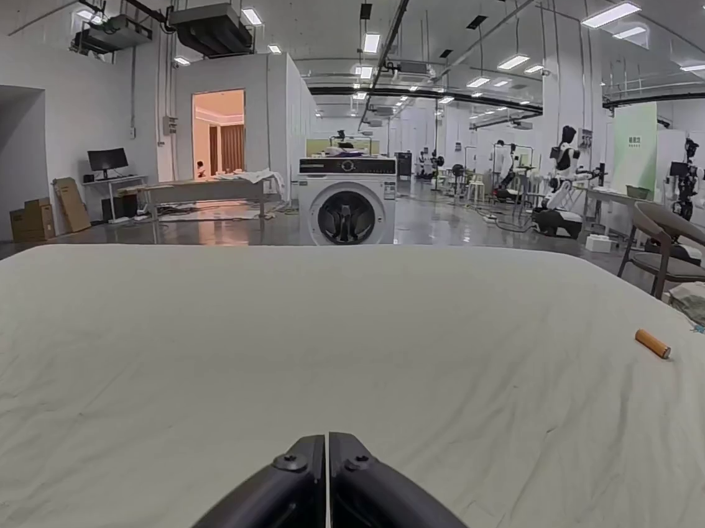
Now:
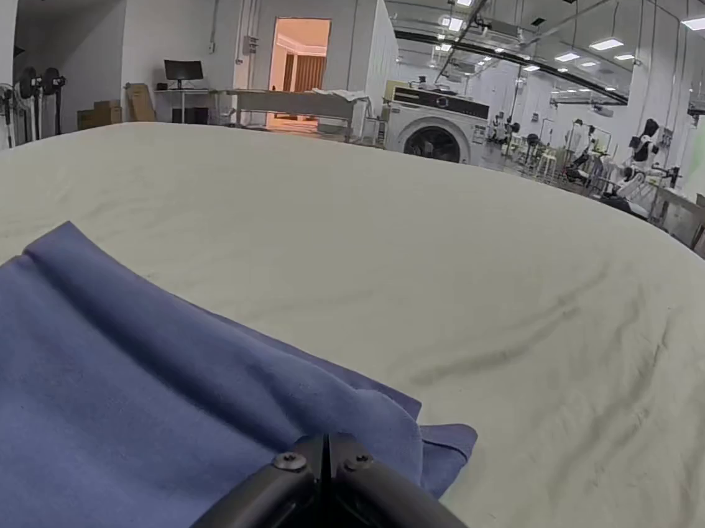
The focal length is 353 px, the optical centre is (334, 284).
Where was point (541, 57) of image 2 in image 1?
[453, 87]
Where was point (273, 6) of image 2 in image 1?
[188, 83]
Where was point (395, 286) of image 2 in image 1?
[184, 508]
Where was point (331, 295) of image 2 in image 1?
[125, 526]
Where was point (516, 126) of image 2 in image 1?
[441, 159]
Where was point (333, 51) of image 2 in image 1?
[250, 119]
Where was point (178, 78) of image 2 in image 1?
[103, 168]
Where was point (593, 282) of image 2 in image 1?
[441, 431]
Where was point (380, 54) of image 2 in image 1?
[297, 114]
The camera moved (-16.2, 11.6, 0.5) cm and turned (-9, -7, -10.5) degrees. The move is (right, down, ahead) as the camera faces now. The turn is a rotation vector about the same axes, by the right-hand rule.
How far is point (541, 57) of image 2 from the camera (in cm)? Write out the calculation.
Same point in image 1: (453, 87)
Lens distortion: too large to triangulate
Depth ≈ 628.6 cm
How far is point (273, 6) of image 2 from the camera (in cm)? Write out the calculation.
Same point in image 1: (188, 83)
Lens distortion: too large to triangulate
Depth ≈ 560.1 cm
